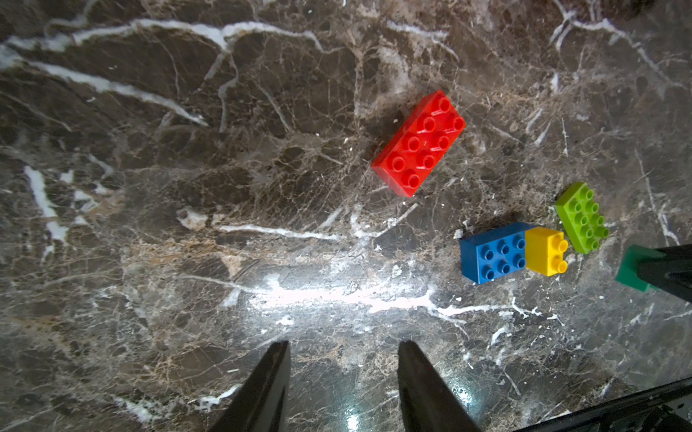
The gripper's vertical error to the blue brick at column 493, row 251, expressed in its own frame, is 23 mm down.
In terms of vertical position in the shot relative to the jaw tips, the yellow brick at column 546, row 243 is further up.
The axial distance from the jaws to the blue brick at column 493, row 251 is 99 mm.
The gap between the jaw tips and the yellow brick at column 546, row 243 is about 184 mm.
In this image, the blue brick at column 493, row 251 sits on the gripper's right.
